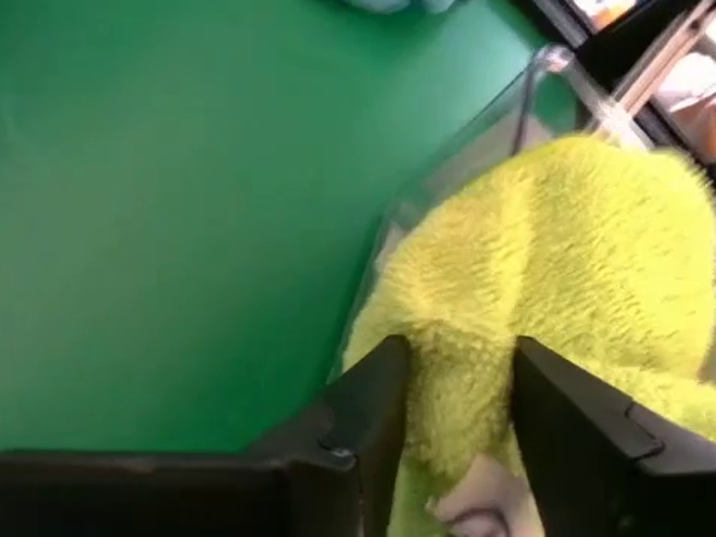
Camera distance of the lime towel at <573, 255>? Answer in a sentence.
The lime towel at <573, 255> is at a depth of 11.6 centimetres.
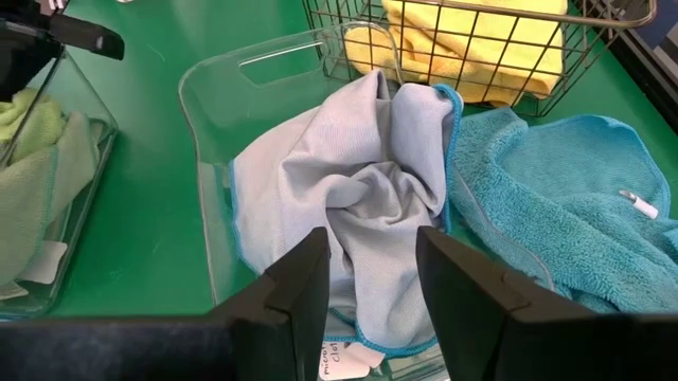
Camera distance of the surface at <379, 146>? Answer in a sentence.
The surface at <379, 146> is at a depth of 24.3 centimetres.
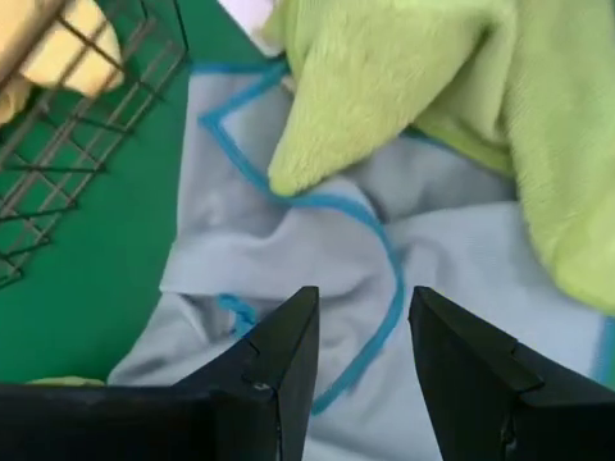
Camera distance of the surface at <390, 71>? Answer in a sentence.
The surface at <390, 71> is at a depth of 17.7 centimetres.
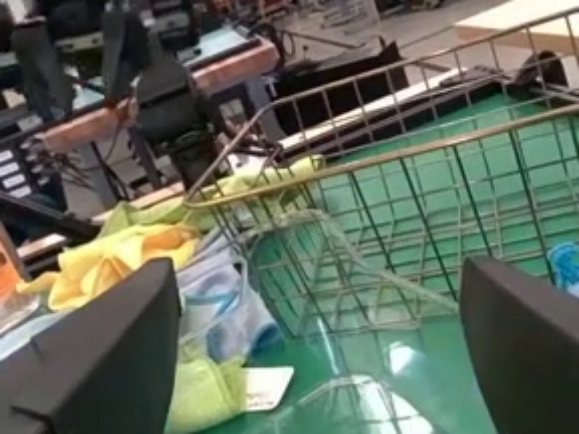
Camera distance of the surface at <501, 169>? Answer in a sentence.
The surface at <501, 169> is at a depth of 59.3 centimetres.
